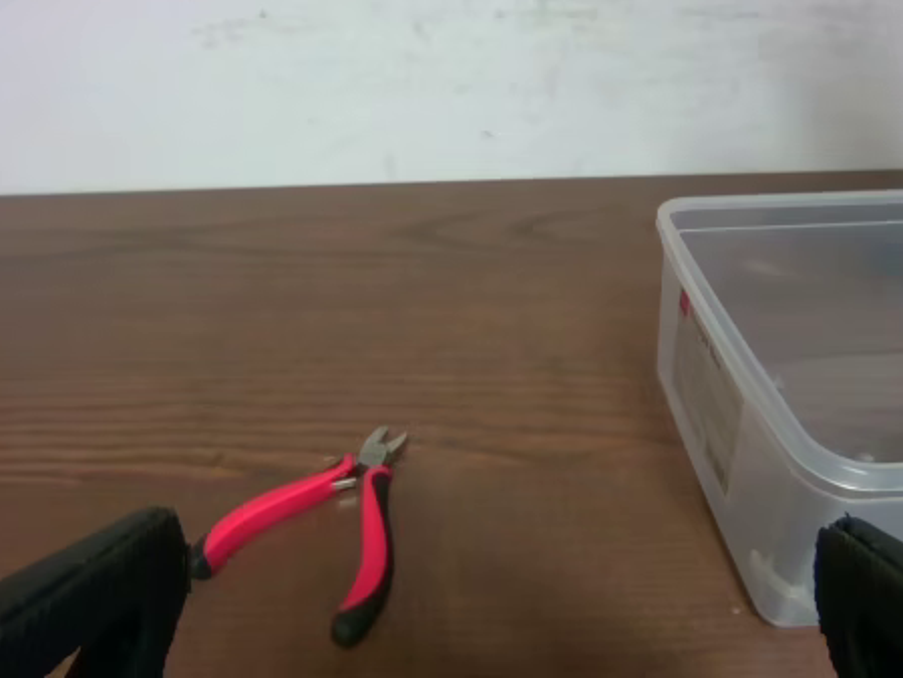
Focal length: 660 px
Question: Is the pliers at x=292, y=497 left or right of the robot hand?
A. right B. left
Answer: B. left

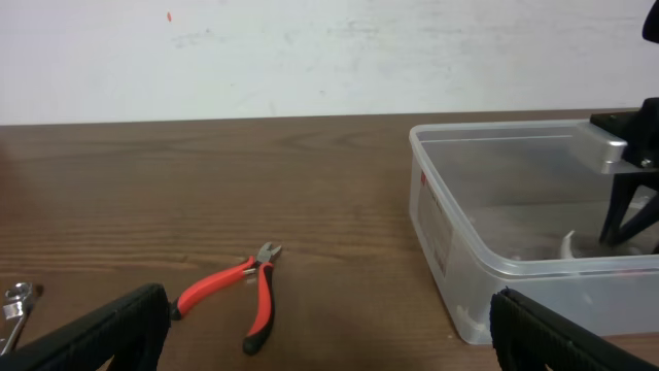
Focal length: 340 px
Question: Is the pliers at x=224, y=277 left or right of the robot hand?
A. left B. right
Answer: A. left

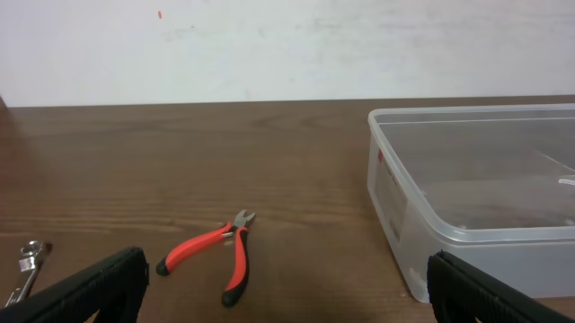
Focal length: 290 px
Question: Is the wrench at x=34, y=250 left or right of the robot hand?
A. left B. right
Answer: A. left

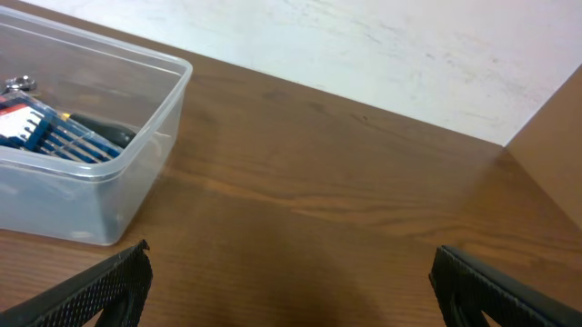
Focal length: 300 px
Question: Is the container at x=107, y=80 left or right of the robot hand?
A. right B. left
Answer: B. left

